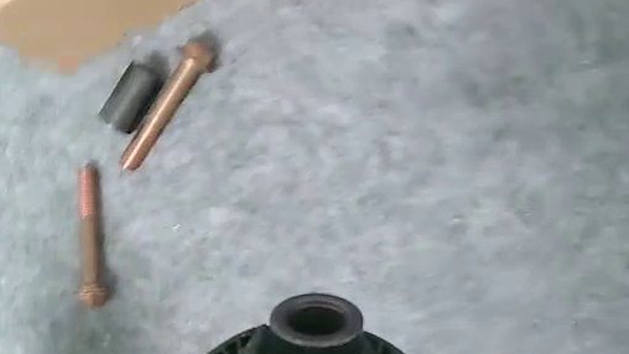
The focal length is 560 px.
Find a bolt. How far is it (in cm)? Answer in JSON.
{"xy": [196, 56], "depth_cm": 27.3}
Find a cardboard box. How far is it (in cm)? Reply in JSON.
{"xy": [61, 9], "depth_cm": 25.1}
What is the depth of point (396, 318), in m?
0.270
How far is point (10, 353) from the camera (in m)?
0.323
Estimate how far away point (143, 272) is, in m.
0.301
